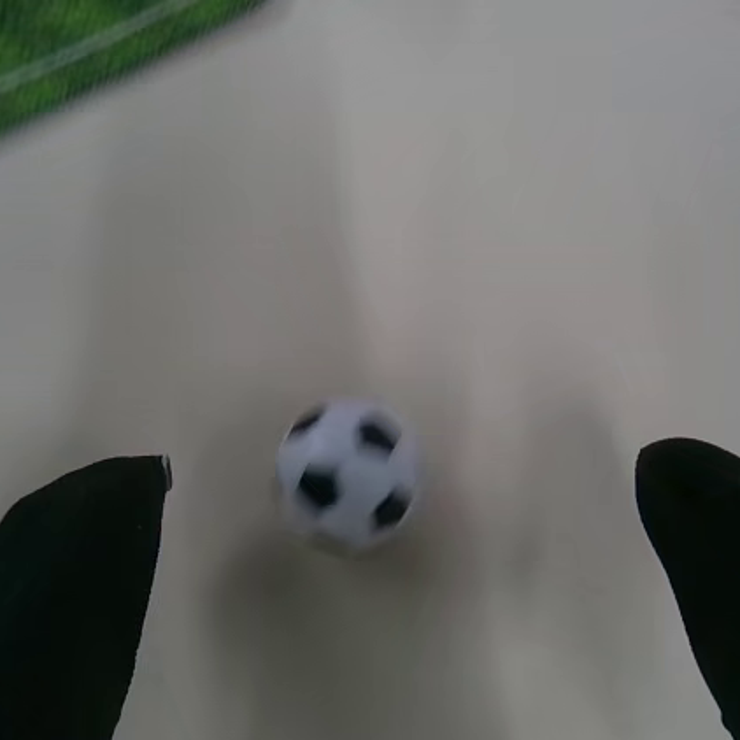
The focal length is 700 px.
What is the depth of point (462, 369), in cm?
13.5
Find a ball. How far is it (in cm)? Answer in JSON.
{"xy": [346, 474], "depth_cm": 11.7}
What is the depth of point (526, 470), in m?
0.126
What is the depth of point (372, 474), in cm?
11.8
